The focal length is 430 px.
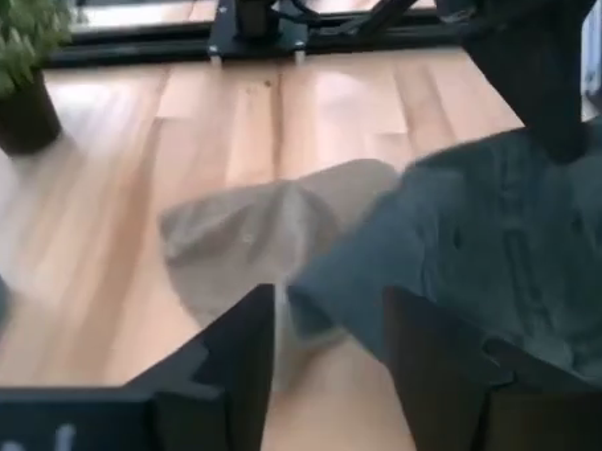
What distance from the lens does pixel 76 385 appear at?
293 millimetres

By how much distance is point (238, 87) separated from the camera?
525 millimetres

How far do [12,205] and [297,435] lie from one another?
0.349 meters

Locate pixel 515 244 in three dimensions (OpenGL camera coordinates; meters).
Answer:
(0.104, -0.009, -0.209)

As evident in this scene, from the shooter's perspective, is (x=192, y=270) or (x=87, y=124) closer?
(x=192, y=270)

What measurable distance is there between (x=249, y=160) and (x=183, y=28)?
0.286 meters

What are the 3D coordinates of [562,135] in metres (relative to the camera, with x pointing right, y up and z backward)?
(0.121, 0.042, -0.200)

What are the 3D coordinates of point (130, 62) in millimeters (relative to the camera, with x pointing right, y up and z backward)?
(-230, 219, -572)

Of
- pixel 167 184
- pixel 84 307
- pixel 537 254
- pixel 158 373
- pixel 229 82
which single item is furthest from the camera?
pixel 229 82

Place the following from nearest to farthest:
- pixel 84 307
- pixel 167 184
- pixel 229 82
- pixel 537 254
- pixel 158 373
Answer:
1. pixel 158 373
2. pixel 537 254
3. pixel 84 307
4. pixel 167 184
5. pixel 229 82

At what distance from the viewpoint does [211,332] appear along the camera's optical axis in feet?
0.254

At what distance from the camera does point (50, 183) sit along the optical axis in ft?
1.404

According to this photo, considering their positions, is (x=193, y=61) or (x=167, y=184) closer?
(x=167, y=184)

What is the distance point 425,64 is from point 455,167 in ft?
1.255

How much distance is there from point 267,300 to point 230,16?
1.964 ft

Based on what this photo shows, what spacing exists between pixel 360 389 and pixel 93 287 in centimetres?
22.6

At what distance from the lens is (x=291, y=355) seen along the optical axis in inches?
11.90

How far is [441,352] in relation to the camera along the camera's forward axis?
0.235ft

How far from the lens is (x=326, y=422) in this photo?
0.273 meters

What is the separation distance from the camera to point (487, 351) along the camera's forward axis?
0.068 metres

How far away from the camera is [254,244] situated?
1.064ft

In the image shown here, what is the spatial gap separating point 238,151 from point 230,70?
161 millimetres

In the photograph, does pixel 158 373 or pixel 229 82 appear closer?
pixel 158 373
